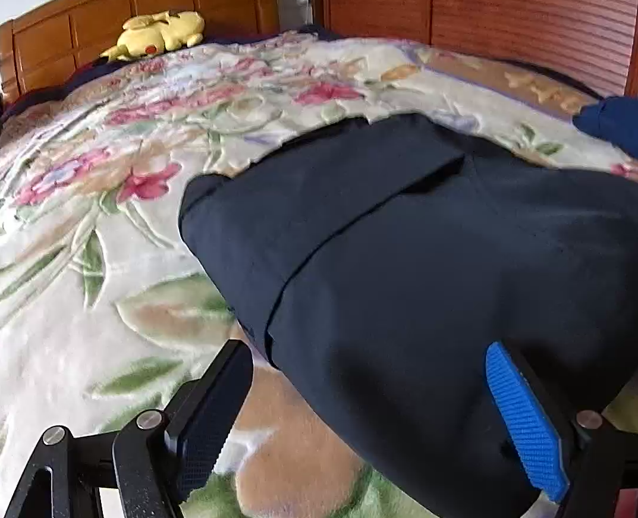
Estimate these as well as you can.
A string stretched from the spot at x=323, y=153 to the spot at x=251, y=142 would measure 282 mm.
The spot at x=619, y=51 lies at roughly 482 mm from the camera.
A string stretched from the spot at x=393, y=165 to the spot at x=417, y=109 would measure 386 mm.
